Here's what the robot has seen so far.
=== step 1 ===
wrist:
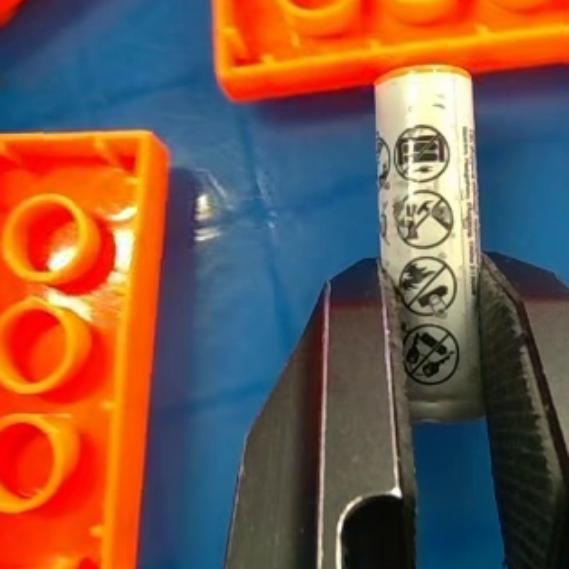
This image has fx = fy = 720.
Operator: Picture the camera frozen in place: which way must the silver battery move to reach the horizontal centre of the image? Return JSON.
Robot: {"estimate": "left"}
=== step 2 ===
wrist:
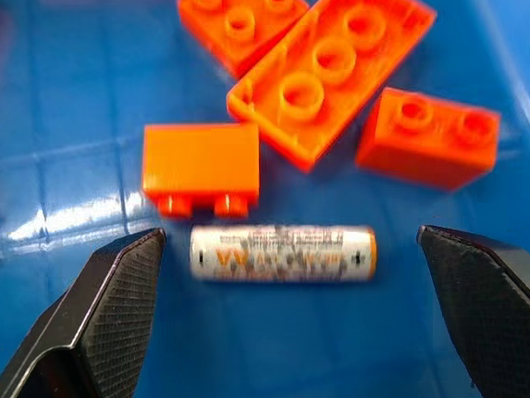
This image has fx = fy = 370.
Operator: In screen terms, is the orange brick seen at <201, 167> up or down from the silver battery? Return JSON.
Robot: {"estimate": "up"}
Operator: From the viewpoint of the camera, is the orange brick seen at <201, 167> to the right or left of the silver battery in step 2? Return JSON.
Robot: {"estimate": "left"}
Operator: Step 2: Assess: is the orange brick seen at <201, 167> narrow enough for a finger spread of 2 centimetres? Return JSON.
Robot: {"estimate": false}
